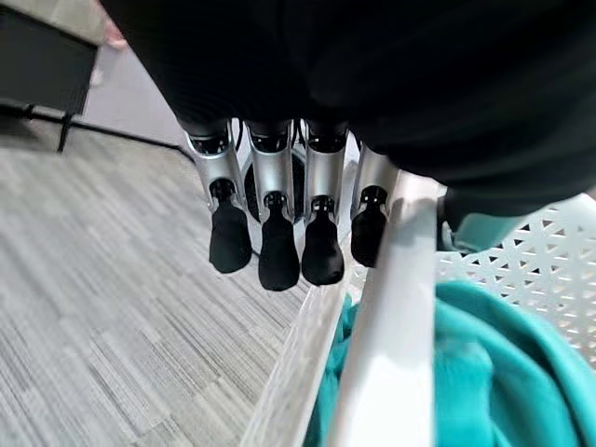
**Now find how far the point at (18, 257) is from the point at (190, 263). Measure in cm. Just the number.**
51.1

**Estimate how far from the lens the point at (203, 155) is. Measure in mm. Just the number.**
111

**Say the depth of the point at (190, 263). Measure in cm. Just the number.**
120.0

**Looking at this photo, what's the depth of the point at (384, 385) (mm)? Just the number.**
61

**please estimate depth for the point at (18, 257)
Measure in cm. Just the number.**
83.4

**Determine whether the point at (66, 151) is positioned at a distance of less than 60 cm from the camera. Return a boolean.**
False

